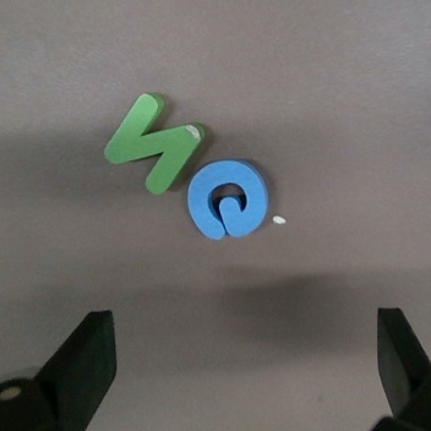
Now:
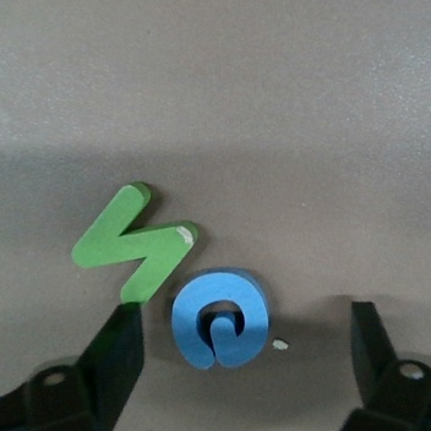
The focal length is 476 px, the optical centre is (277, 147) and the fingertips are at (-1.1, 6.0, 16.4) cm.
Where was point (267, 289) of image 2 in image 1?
[265, 175]
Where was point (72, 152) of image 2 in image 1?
[97, 71]
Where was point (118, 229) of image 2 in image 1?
[139, 130]
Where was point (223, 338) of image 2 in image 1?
[230, 214]
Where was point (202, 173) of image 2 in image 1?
[205, 81]
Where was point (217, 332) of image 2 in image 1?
[225, 209]
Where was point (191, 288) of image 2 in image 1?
[202, 174]
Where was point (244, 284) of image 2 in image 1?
[245, 170]
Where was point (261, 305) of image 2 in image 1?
[260, 187]
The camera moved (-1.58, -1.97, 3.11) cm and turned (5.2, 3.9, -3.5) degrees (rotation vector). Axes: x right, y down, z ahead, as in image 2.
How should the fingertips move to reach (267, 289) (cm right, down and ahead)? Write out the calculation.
Same point in image 1: (265, 175)
Lens distortion: small
Corrected for the turn = (265, 175) rotated by (-5.2, -3.9, 3.5) degrees = (229, 217)
Shift in y = 217 - 289 = -72 px
Pixels from centre = 217 - 147 = 70 px
Depth = (focal length × move down - pixels from centre × move ahead) / shift = (476 × (-1.97) - 70 × 3.11) / (-72) = (-937.72 - 217.7) / (-72) = -1155.42 / (-72) = 16.0 cm
Right of the camera = (x - centre x) × depth / focal length = (267 - 277) × 16.0 / 476 = -0.3 cm
Down from the camera = (y - centre y) × depth / focal length = (289 - 147) × 16.0 / 476 = 4.8 cm
From the fingertips = (right, down, depth) - fingertips = (-0.3, 4.8, 16.0) - (-1.1, 6.0, 16.4) = (0.8, -1.2, -0.4) cm
Is that point where the fingertips would close? maybe
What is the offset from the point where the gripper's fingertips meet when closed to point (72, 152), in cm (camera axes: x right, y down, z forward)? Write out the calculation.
Same point in image 1: (97, 71)
Lens distortion: small
Corrected for the turn = (97, 71) rotated by (-5.2, -3.9, 3.5) degrees = (65, 101)
Shift in y = 101 - 152 = -51 px
Pixels from centre = 101 - 147 = -46 px
Depth = (focal length × move down - pixels from centre × move ahead) / shift = (476 × (-1.97) - (-46) × 3.11) / (-51) = (-937.72 - (-143.06)) / (-51) = -794.66 / (-51) = 15.6 cm
Right of the camera = (x - centre x) × depth / focal length = (72 - 277) × 15.6 / 476 = -6.7 cm
Down from the camera = (y - centre y) × depth / focal length = (152 - 147) × 15.6 / 476 = 0.2 cm
From the fingertips = (right, down, depth) - fingertips = (-6.7, 0.2, 15.6) - (-1.1, 6.0, 16.4) = (-5.6, -5.8, -0.8) cm
Is that point where the fingertips would close? no
